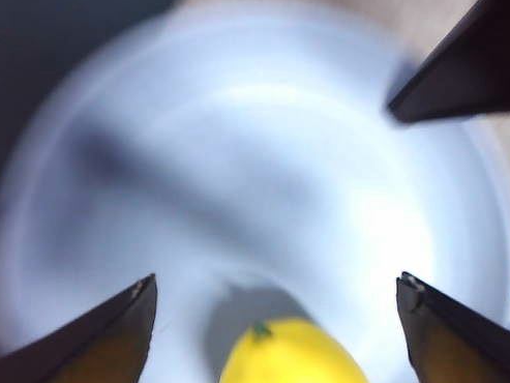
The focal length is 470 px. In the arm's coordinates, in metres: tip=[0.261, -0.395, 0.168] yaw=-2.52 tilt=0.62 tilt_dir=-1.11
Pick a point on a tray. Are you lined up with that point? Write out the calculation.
Tray: at (45, 49)
Spot straight below the gripper: (250, 312)
Offset right in the image ≈ -0.128 m
Offset up in the image ≈ 0.161 m
Image right, in the arm's axes = (cos(yaw), sin(yaw)) = (cos(-2.52), sin(-2.52)) = (-0.813, -0.582)
Image up, in the arm's axes = (-sin(yaw), cos(yaw)) = (0.582, -0.813)
Move = offset right · image right + offset up · image up = -0.128 · (-0.813, -0.582) + 0.161 · (0.582, -0.813) = (0.198, -0.056) m
Goal = tip + move = (0.261, -0.395) + (0.198, -0.056) = (0.459, -0.451) m
Length of the move = √(0.198² + (-0.056)²) = 0.206 m
Lined up (within 0.02 m)? 0.206 ≥ 0.02, so no
